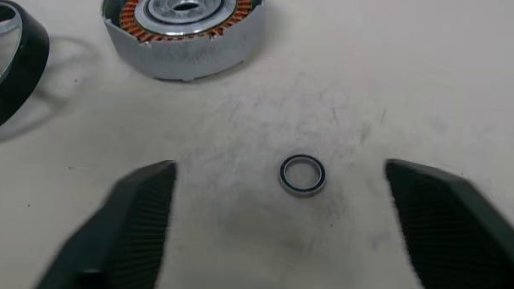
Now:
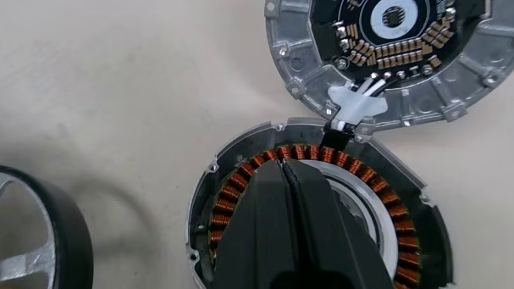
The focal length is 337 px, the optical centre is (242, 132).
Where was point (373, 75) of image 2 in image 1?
out of view
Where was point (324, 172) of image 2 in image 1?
out of view
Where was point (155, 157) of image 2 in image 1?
[90, 19]
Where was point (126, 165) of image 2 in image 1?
[71, 27]
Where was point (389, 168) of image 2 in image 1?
out of view
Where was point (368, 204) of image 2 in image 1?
out of view
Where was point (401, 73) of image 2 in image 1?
out of view
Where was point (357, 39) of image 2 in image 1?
out of view
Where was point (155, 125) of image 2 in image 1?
[88, 5]
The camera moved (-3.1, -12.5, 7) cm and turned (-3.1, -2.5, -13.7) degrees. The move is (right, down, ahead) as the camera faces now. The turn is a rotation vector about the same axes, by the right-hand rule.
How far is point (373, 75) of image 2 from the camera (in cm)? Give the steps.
Match in image 1: out of view, so can't triangulate
Estimated depth: about 13.3 cm
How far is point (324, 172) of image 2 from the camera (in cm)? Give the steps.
Match in image 1: out of view, so can't triangulate
Estimated depth: about 13.5 cm
